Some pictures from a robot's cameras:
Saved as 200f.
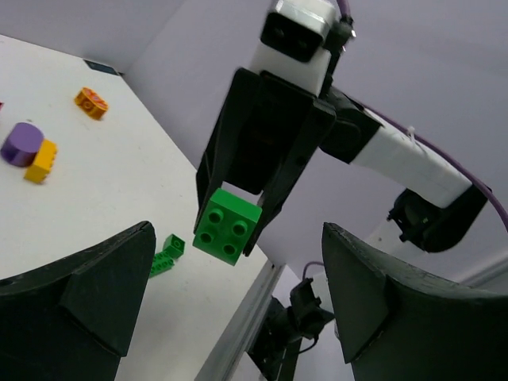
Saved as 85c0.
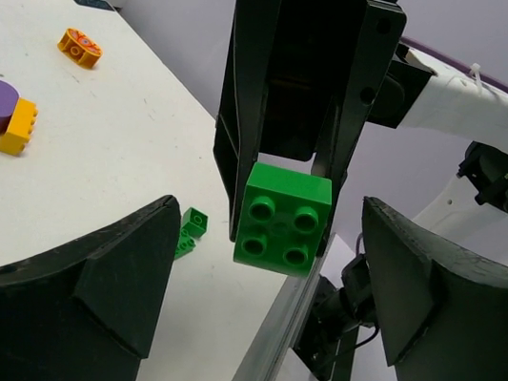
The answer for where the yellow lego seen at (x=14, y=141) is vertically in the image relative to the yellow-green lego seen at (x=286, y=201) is up.
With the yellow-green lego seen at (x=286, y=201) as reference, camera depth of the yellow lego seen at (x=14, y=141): farther.
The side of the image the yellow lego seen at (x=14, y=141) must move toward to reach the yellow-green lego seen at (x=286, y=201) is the right.
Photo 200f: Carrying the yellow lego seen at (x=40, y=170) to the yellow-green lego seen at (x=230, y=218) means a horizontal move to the right in the frame.
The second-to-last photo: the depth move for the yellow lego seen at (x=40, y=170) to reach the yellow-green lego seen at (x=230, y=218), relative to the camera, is closer
